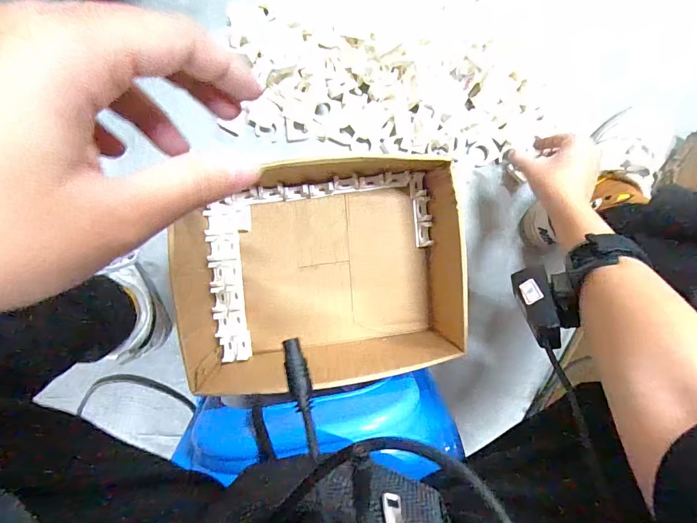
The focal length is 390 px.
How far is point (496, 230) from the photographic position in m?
0.54

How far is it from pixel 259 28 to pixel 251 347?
1.288ft

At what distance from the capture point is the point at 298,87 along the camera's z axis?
477 mm

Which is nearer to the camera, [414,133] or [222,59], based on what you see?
[222,59]

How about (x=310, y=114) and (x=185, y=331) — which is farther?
(x=310, y=114)

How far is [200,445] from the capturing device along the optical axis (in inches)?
14.81

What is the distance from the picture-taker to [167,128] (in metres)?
0.15

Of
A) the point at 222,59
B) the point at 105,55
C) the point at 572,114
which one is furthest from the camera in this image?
the point at 572,114

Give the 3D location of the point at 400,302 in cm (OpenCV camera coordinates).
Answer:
(7.2, 5.7, 52.8)

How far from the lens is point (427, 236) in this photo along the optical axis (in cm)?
51.3

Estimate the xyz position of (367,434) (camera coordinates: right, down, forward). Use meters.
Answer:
(0.017, 0.161, 0.358)

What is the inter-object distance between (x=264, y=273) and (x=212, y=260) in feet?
0.22

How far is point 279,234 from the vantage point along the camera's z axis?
0.51 m

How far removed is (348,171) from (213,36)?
22.0 centimetres

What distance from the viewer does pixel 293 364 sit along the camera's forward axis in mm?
180

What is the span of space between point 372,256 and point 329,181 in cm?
11.6

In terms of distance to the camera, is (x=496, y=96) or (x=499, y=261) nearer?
(x=496, y=96)

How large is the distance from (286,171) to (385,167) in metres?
0.12

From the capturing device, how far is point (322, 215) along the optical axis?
51.3 cm

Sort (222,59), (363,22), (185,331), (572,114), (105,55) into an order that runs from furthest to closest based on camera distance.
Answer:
(572,114), (363,22), (185,331), (222,59), (105,55)

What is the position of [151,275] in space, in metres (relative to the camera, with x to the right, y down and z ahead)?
(-0.264, 0.018, 0.518)

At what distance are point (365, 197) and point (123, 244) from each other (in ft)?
1.41

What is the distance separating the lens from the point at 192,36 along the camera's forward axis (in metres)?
0.12
